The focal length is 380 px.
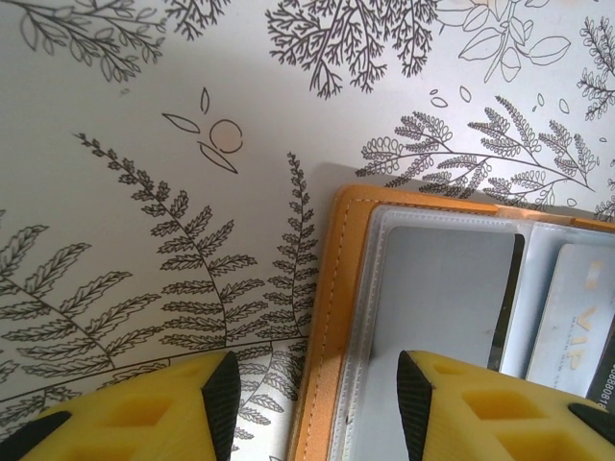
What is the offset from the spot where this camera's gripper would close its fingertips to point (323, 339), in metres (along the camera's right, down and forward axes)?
(0.001, -0.006, 0.003)

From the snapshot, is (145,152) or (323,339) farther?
(323,339)

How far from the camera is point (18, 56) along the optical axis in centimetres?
6.5

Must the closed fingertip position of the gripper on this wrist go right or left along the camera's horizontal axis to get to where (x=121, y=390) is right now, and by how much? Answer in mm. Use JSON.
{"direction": "left", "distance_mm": 38}

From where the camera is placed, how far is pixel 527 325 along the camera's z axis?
12.6 centimetres

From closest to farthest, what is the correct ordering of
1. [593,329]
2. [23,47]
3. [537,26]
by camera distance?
[23,47] < [537,26] < [593,329]

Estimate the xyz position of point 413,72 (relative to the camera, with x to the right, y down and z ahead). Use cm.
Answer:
(2.8, -4.3, 10.0)

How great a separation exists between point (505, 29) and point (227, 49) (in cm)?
8.6

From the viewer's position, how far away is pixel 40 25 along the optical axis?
6.5 cm

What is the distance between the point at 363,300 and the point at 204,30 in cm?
7.2

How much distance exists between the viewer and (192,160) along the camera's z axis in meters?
0.081

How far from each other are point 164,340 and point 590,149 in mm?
161

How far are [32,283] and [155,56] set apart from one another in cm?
5.1

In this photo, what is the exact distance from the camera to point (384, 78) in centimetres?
9.7

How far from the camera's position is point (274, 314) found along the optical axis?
9.7cm

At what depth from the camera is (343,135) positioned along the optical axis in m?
0.095

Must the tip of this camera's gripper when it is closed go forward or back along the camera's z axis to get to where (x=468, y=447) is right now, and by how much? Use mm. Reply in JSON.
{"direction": "back", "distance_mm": 40}

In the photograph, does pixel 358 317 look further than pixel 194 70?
Yes

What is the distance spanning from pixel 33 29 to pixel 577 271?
168 mm

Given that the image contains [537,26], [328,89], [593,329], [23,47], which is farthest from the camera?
[593,329]

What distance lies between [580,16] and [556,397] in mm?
127

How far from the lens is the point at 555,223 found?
0.130m

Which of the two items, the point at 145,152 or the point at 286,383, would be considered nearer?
the point at 145,152

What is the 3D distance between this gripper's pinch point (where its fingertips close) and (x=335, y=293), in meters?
0.019

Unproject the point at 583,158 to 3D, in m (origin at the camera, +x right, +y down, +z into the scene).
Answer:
(0.104, -0.027, 0.141)

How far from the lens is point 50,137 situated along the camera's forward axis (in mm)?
69

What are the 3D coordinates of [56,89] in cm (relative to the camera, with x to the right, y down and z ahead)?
(-4.7, -2.6, 6.8)
